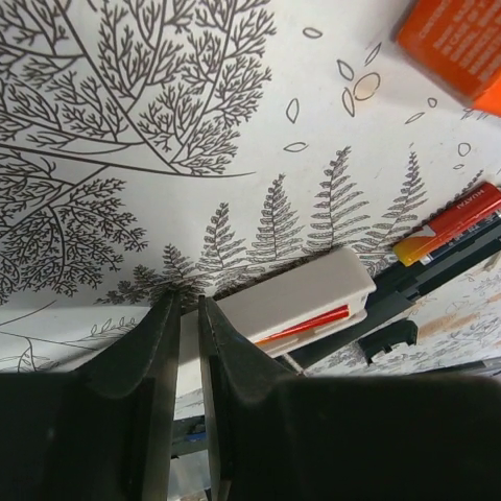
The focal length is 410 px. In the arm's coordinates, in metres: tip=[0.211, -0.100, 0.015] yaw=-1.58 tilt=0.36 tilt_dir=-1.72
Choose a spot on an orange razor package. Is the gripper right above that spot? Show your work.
Orange razor package: pixel (475, 44)
Where the gripper would land: (185, 296)
Error right in the picture ≈ 0.051 m
Error up in the picture ≈ 0.094 m
Picture right, in the arm's axes = (cos(yaw), sin(yaw)) = (cos(-1.58), sin(-1.58)) = (-0.009, -1.000)
Picture up, in the arm's axes = (-sin(yaw), cos(yaw)) = (1.000, -0.009)
Move = error right × picture right + error up × picture up = 0.051 × (-0.009, -1.000) + 0.094 × (1.000, -0.009) = (0.094, -0.052) m
Goal = tip + move = (0.211, -0.100) + (0.094, -0.052) = (0.305, -0.152) m
Distance to move = √(0.094² + (-0.052)²) = 0.107 m
Lined up (within 0.02 m)? 0.107 ≥ 0.02, so no
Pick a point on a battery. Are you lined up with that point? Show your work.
Battery: pixel (486, 200)
Where the gripper would land: (185, 296)
Error right in the picture ≈ 0.118 m
Error up in the picture ≈ 0.020 m
Picture right, in the arm's axes = (cos(yaw), sin(yaw)) = (cos(-1.58), sin(-1.58)) = (-0.009, -1.000)
Picture up, in the arm's axes = (-sin(yaw), cos(yaw)) = (1.000, -0.009)
Move = error right × picture right + error up × picture up = 0.118 × (-0.009, -1.000) + 0.020 × (1.000, -0.009) = (0.019, -0.118) m
Goal = tip + move = (0.211, -0.100) + (0.019, -0.118) = (0.230, -0.218) m
Distance to move = √(0.019² + (-0.118)²) = 0.120 m
Lined up (within 0.02 m)? 0.120 ≥ 0.02, so no
